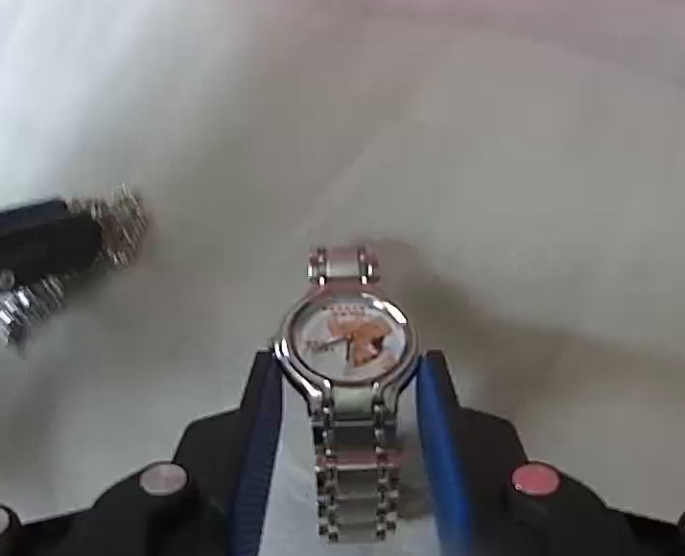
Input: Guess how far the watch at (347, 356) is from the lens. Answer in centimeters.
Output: ~12.3 centimeters.
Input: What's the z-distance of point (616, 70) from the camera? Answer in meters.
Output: ~0.160 meters.
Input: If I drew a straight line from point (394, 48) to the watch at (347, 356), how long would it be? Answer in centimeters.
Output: ~11.3 centimeters.
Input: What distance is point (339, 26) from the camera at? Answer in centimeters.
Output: ~19.6 centimeters.
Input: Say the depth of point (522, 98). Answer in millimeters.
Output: ~166 millimeters.
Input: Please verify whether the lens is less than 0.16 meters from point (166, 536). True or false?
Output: True.
